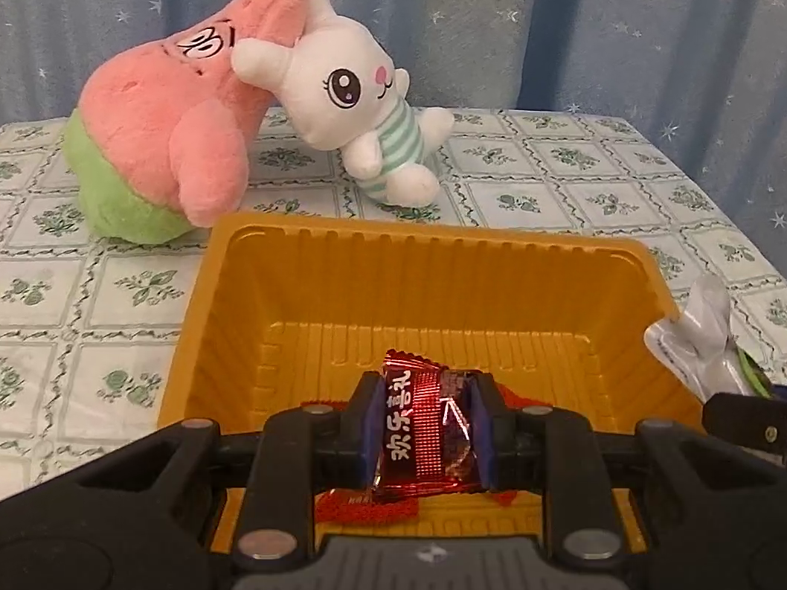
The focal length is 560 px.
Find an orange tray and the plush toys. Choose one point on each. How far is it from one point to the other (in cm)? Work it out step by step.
Orange tray: at (640, 265), depth ≈ 33.2 cm
Plush toys: at (328, 105), depth ≈ 37.5 cm
Gap in the image plane ≈ 23.2 cm
Depth gap = 37.5 - 33.2 = 4.3 cm
Total distance = √(gap in the image plane² + depth gap²) = √(23.2² + 4.3²) = 23.6 cm
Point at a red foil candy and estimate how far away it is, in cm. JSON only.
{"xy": [425, 428], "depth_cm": 13.9}
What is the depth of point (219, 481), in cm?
8.8
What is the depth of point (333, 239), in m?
0.315
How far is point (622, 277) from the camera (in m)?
0.340
